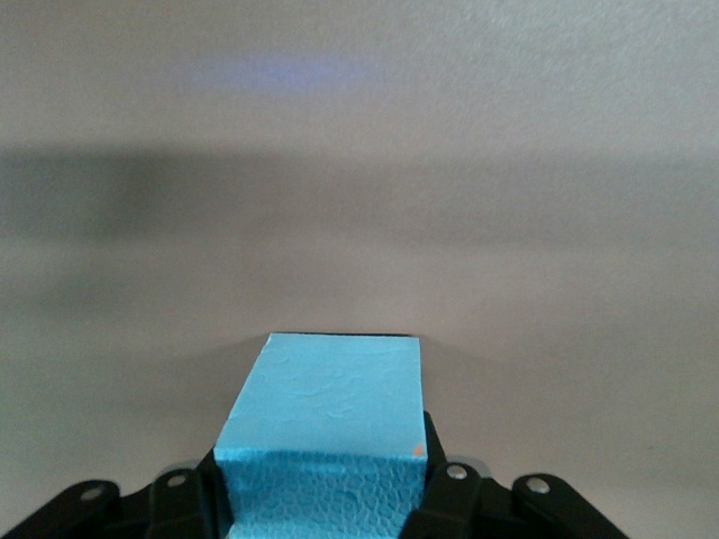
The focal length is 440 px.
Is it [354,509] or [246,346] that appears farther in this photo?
[246,346]

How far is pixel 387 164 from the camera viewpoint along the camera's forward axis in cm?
14.7

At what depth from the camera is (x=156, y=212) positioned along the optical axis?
6.02 inches

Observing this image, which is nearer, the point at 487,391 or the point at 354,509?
the point at 354,509

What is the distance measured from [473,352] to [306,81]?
0.119m

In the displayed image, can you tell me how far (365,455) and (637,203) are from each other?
0.127m

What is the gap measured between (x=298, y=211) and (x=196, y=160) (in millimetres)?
38

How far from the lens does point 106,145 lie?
0.144 metres

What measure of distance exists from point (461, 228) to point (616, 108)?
0.206 ft

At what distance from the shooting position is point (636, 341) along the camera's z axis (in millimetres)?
174

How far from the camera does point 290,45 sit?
0.437 ft

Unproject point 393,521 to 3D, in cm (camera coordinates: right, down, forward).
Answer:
(0.9, 7.2, 12.4)

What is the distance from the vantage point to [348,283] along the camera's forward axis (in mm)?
164

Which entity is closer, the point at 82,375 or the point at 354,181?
the point at 354,181

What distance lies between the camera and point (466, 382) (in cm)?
18.2

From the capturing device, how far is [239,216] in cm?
15.4

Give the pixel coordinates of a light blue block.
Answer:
(333, 393)

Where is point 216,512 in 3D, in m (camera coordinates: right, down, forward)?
(-0.039, 0.065, 0.116)
